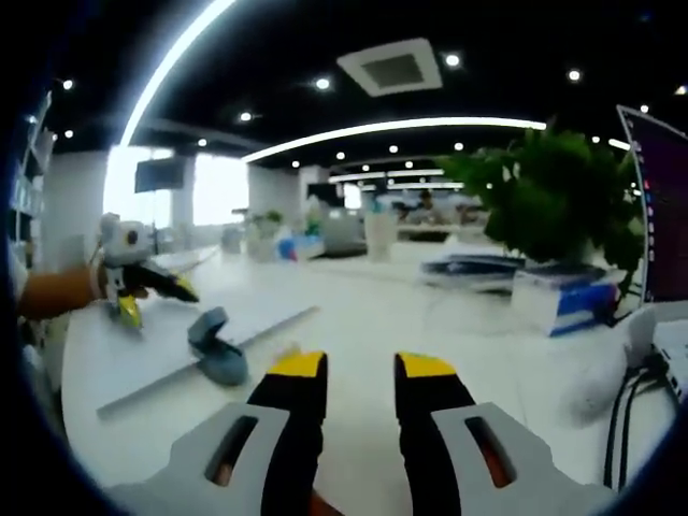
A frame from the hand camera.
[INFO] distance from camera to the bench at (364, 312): 0.28 m
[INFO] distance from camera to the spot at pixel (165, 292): 0.24 m
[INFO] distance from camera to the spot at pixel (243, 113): 2.83 m
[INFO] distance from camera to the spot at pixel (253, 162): 4.94 m
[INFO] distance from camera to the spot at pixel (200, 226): 3.86 m
